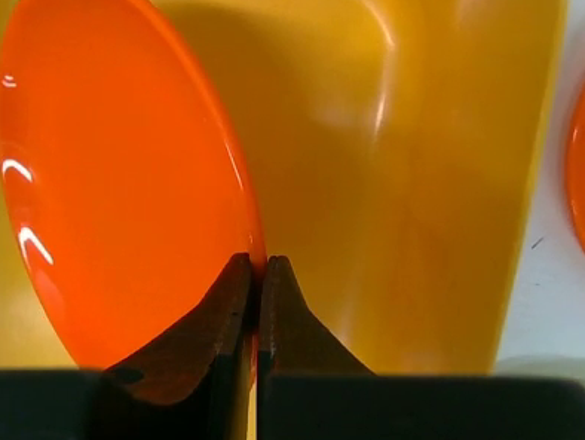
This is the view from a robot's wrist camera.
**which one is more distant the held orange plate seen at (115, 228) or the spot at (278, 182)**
the spot at (278, 182)

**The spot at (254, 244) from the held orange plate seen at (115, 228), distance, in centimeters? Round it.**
8 centimeters

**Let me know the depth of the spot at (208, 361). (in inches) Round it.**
3 inches

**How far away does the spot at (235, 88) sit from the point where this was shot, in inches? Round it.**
9 inches

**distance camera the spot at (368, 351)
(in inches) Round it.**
10 inches

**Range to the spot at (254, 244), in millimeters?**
142 millimeters

